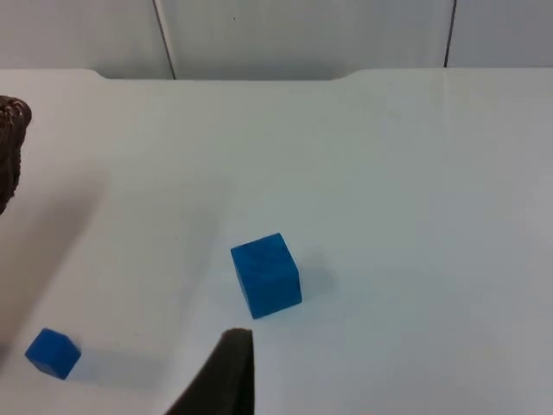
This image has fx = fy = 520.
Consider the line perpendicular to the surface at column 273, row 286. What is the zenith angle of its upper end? approx. 90 degrees
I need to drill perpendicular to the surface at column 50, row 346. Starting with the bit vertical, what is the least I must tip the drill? approx. 4 degrees
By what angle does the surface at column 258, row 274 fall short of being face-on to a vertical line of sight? approx. 2 degrees
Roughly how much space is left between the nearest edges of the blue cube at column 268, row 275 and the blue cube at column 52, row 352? approx. 15.1 cm
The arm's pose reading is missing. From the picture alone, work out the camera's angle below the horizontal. approx. 45 degrees
